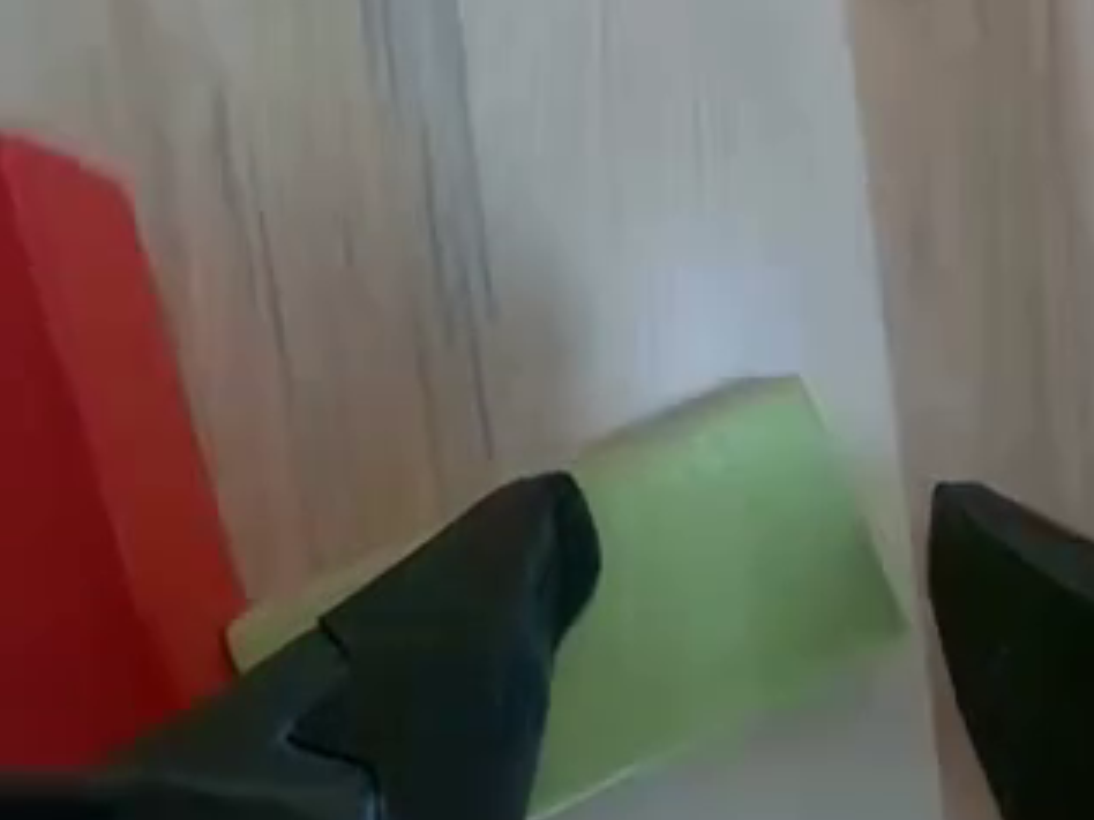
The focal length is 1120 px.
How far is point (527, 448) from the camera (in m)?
0.111
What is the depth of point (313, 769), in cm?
5.7
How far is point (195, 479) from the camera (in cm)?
10.0
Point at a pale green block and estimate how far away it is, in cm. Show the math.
Position in the image: (746, 596)
Endpoints: (600, 448), (728, 732)
Size in pixels = √((728 - 600)² + (732 - 448)²) = 312 px
Actual size ≈ 3.0 cm
Distance from the camera = focal length × actual size / size in pixels = 1120 × 3.0 / 312 = 10.8 cm
